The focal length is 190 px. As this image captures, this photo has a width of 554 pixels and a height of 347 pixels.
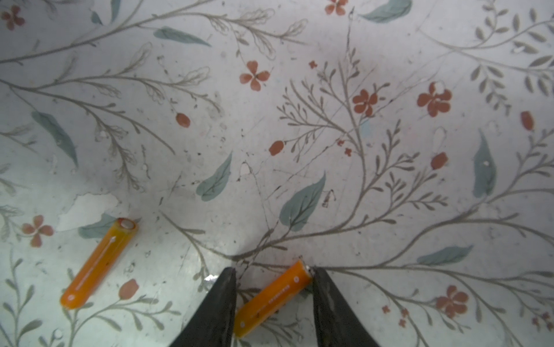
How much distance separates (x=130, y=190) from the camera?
0.099 m

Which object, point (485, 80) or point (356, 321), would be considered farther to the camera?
point (485, 80)

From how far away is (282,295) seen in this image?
0.091m

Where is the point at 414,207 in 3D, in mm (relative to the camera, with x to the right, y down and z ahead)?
(71, 19, 98)

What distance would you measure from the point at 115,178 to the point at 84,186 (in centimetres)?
1.6

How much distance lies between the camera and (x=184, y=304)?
9.8 centimetres

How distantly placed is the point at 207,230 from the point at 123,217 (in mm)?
43

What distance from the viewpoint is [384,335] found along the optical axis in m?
0.098

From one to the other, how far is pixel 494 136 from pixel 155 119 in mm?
174

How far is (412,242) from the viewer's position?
0.322 ft

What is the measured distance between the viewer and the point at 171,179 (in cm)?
9.9

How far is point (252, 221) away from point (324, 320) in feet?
0.160

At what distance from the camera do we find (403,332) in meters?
0.098

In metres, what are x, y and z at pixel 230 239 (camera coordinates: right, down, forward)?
(-0.022, 0.034, 0.098)

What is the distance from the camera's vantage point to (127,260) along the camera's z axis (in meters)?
0.098

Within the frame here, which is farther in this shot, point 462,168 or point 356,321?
point 462,168

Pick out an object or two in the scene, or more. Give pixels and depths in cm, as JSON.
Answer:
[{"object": "bench", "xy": [270, 120], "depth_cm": 9.9}]

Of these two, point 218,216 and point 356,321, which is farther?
point 218,216
